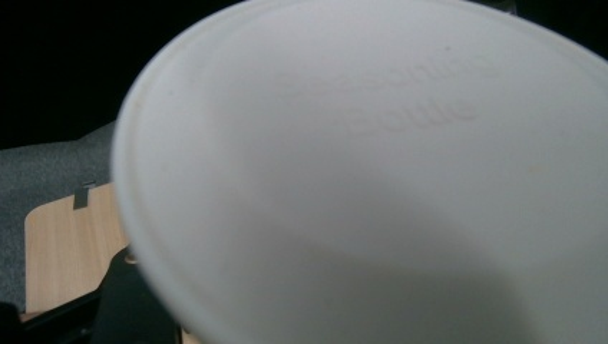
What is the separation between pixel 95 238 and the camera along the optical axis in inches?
17.75

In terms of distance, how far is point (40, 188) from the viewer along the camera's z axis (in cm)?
117.1

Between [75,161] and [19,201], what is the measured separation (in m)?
0.228

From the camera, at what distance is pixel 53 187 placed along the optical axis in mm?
1180

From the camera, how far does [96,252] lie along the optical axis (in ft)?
1.434

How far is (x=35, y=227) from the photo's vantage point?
18.00 inches

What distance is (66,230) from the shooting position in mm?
457

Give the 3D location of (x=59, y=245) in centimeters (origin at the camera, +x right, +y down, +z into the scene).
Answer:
(-34.7, 10.4, 44.1)

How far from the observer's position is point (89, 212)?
47.8cm

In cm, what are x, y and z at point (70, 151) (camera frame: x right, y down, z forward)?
(-96.7, -9.0, 128.8)

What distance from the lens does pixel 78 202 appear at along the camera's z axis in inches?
19.17

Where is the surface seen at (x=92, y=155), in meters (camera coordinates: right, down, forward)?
(-0.878, -0.073, 1.291)

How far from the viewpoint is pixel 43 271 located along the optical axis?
0.415 m
